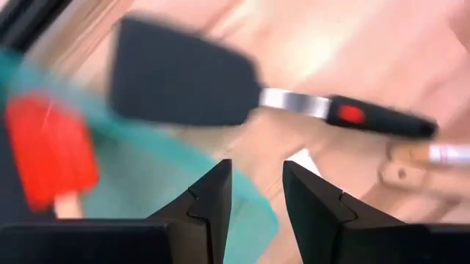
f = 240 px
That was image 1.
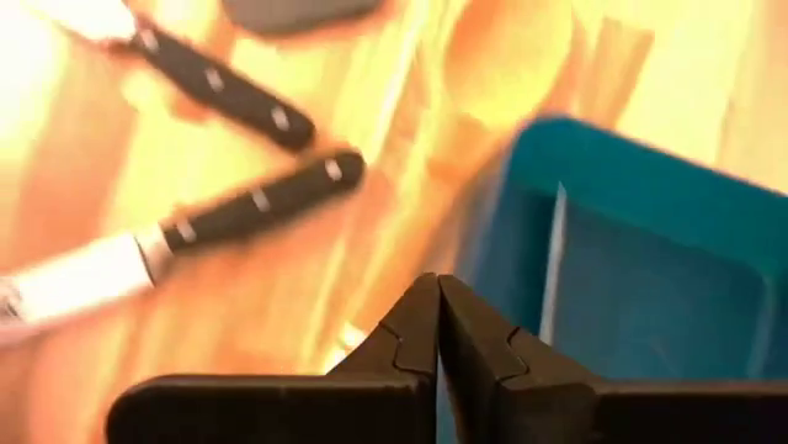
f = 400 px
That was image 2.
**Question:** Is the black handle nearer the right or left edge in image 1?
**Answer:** right

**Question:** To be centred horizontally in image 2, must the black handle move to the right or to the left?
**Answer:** right

